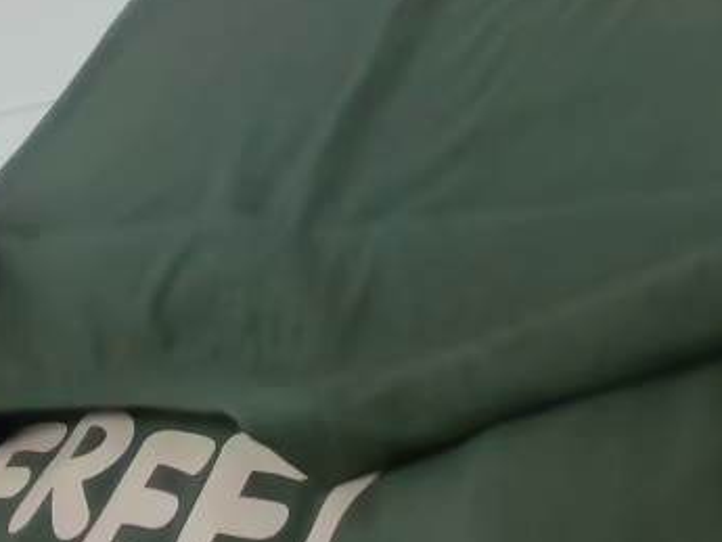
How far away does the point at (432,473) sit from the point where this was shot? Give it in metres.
The camera is 0.311 metres from the point at (432,473).
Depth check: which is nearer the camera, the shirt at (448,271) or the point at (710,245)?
The point at (710,245) is closest.
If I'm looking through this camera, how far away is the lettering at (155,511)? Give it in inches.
Its depth is about 14.1 inches.
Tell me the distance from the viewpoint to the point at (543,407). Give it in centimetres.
The point at (543,407) sits about 31.0 centimetres away.
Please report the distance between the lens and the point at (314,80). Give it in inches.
19.9 inches, roughly.
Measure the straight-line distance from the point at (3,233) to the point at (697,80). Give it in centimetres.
I'd say 31.1 centimetres.
